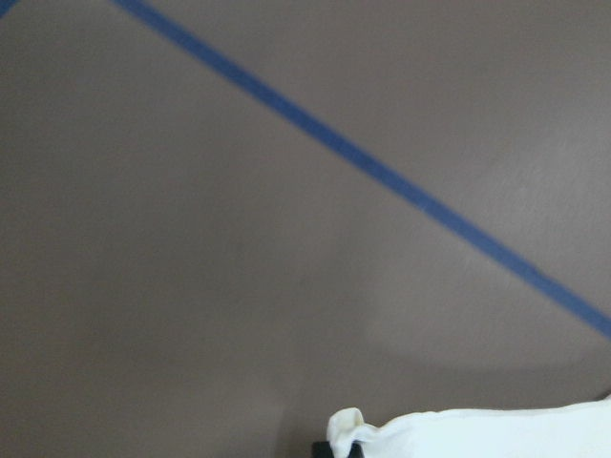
1. With pixel [179, 441] as zero, what's the depth of pixel [592, 297] in cm?
5.0 cm
2. Please tell me the depth of pixel [322, 299] as seen from the camera. In cm, please.
21.3 cm
3. What's the camera's distance to pixel [273, 348] in cm?
20.3 cm
4. How far would I have to move to get from pixel [273, 348] to pixel [317, 313] in a straight line in cm?
2.6 cm
5. dist pixel [179, 441] to pixel [116, 200] in cm?
11.2 cm
